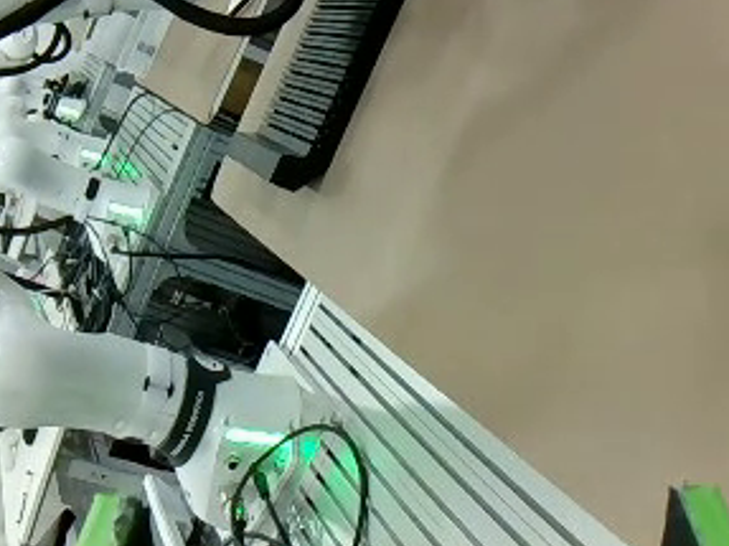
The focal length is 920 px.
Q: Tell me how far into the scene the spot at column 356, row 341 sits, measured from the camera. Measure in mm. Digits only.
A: 1034
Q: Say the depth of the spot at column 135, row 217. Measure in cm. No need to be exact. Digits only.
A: 206
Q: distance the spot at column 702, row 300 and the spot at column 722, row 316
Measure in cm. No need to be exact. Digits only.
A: 2
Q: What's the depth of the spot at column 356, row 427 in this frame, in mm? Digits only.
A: 969
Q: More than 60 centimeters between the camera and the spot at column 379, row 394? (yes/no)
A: yes
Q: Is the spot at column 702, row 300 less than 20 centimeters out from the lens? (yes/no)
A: no
